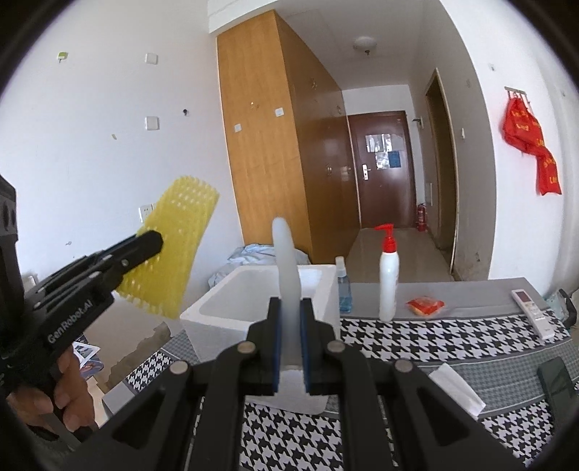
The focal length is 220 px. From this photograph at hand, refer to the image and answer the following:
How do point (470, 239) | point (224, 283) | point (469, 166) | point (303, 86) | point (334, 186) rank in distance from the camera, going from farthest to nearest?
point (334, 186)
point (303, 86)
point (470, 239)
point (469, 166)
point (224, 283)

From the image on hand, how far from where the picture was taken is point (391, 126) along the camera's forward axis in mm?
3047

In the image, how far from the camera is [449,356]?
273 millimetres

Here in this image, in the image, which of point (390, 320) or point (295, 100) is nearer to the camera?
point (390, 320)

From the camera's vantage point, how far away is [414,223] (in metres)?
3.42

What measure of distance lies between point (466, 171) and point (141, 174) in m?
2.24

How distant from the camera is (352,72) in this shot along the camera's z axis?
2.40 metres

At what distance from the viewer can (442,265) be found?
6.628ft

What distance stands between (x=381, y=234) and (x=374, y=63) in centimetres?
264.2

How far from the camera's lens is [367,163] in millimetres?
3445

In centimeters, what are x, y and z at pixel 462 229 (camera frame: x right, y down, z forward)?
(151.8, -14.9, 151.1)

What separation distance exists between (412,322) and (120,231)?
1227 mm

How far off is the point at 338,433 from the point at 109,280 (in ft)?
0.99

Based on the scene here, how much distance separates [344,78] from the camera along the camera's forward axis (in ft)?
8.61

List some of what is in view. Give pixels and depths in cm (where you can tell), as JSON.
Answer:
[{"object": "table", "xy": [470, 347]}, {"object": "white foam sheet", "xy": [285, 264], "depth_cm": 14.2}]

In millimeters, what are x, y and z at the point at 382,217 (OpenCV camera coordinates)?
(1622, -501, 3641)

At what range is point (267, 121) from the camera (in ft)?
4.55

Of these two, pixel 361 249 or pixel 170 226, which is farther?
pixel 361 249
